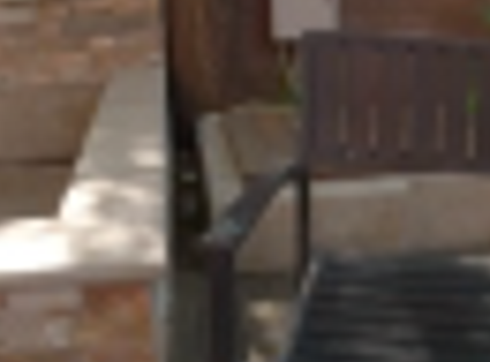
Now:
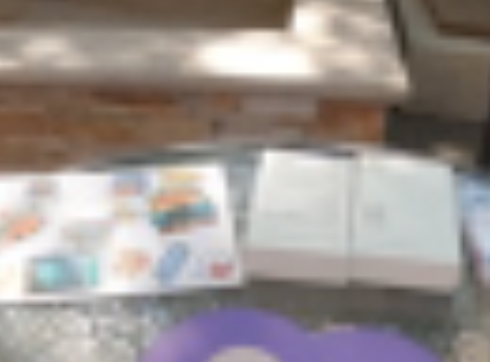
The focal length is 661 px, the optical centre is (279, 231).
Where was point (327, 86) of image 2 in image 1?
[83, 273]
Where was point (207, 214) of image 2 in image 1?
out of view
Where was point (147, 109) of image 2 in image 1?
out of view
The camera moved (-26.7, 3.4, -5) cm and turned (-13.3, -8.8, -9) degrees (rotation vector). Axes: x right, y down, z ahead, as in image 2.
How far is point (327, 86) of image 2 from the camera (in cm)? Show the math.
Same point in image 1: (83, 273)
Lens distortion: too large to triangulate
Depth ≈ 130.1 cm
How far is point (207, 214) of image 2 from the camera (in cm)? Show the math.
Same point in image 1: out of view, so can't triangulate
Depth ≈ 51.4 cm
